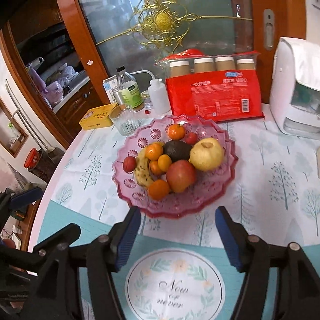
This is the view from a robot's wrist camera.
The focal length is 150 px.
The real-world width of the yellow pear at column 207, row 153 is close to 7 centimeters.
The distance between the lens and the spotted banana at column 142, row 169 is 33 centimeters.
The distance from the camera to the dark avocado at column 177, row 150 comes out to 35 centimeters.
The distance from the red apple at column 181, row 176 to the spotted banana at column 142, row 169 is 9 centimeters.
